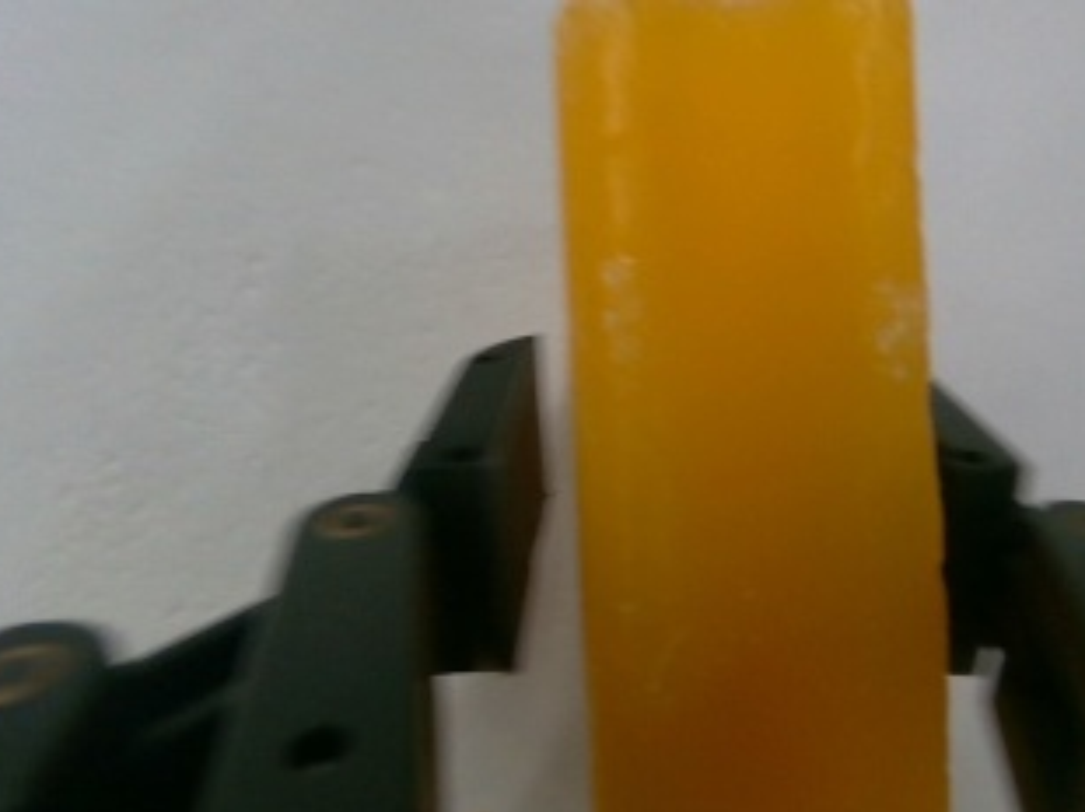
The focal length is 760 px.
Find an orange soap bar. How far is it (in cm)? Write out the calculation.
Location: (754, 428)
Edges: (575, 428), (925, 412)
Apparent size = √((925 − 575)² + (428 − 412)²) = 350 px
True size ≈ 3.5 cm
Depth = focal length × true size ÷ apparent size = 760 × 3.5 ÷ 350 = 7.6 cm
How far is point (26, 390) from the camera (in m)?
0.128
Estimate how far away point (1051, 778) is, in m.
0.070
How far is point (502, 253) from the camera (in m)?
0.129
